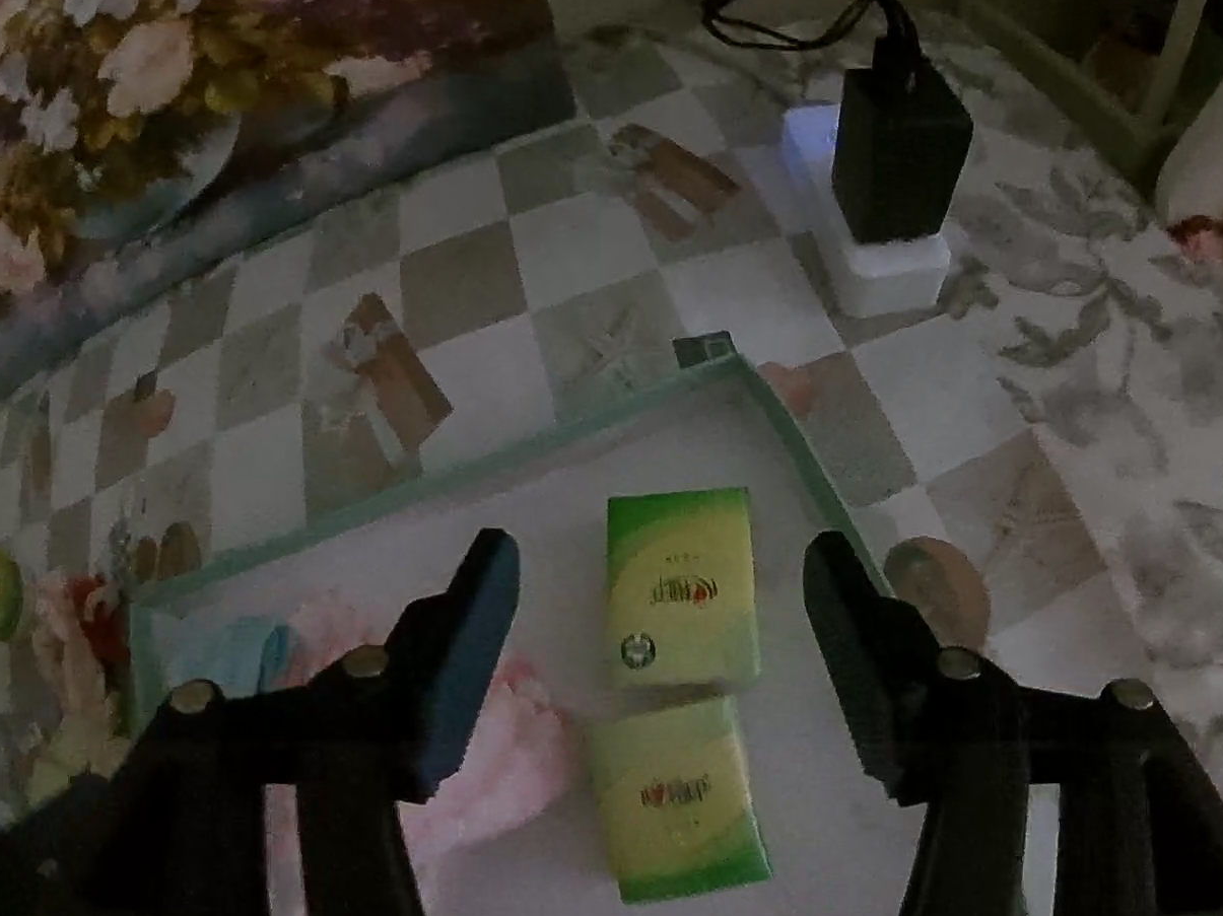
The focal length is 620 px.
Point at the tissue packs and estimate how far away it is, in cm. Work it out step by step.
Location: (684, 596)
Opposite edges: (607, 592), (755, 584)
Apparent span = √((755 − 607)² + (592 − 584)²) = 148 px
Physical span ≈ 4.6 cm
Depth = focal length × physical span ÷ apparent span = 620 × 4.6 ÷ 148 = 19.3 cm
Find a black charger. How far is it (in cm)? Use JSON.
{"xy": [898, 149], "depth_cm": 20.0}
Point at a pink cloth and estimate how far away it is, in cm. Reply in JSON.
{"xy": [503, 736], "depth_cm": 17.9}
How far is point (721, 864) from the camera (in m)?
0.140
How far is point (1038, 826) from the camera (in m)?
0.144
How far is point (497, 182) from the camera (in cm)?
32.7
